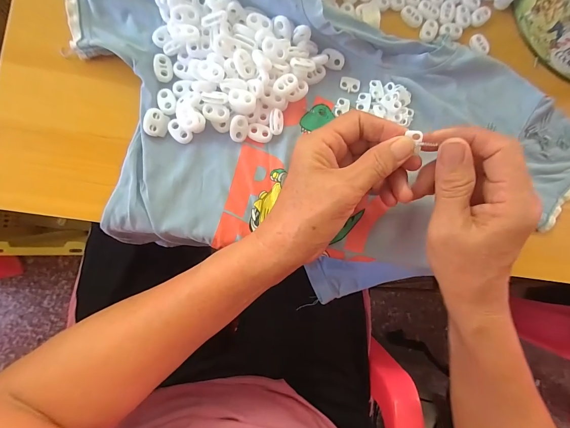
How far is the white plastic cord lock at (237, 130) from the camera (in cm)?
25.4
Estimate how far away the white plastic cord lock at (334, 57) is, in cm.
26.6
